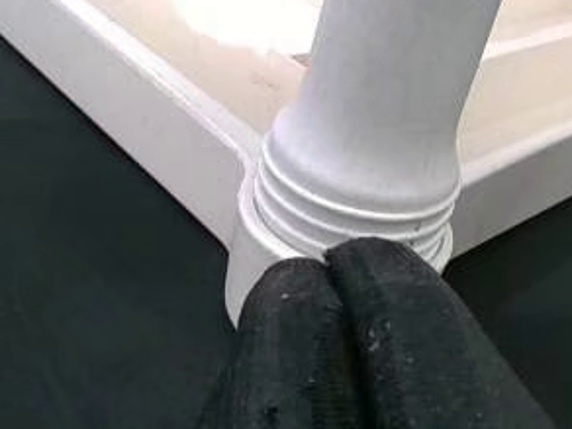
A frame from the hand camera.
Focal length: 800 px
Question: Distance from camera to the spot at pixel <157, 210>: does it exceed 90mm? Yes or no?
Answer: Yes

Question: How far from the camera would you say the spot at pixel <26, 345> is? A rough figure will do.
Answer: Approx. 173mm

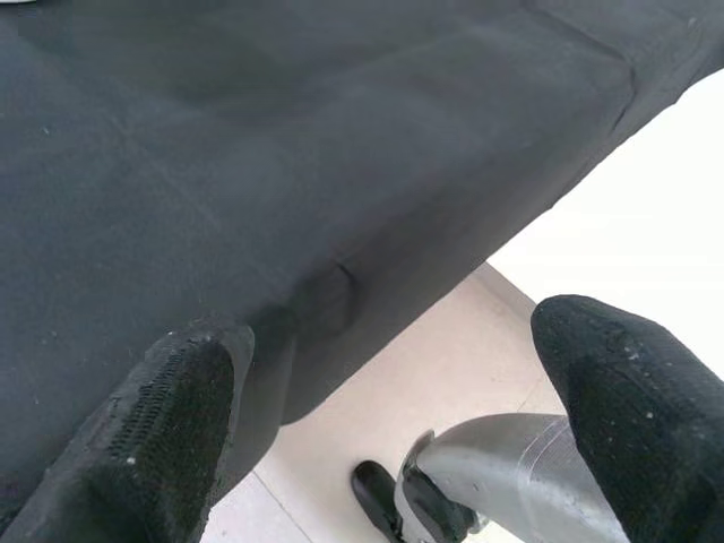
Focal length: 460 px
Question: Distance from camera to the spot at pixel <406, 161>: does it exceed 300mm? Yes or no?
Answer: No

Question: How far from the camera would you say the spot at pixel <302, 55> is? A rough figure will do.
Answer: Approx. 182mm

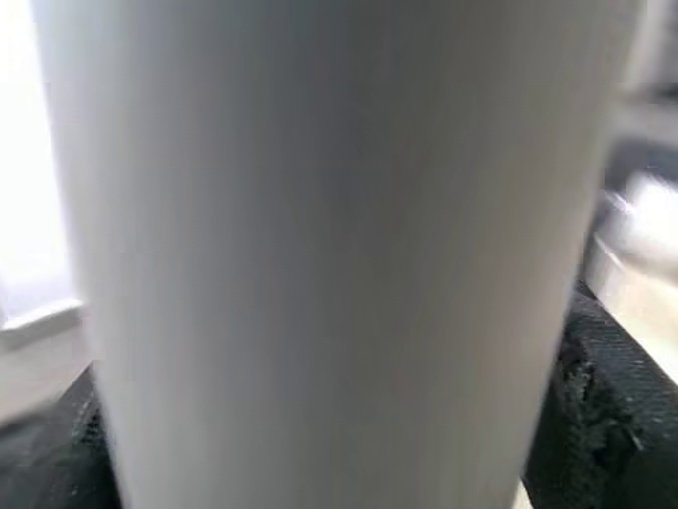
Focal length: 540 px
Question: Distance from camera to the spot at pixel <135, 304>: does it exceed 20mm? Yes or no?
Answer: Yes

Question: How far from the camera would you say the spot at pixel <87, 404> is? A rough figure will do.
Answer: Approx. 63mm

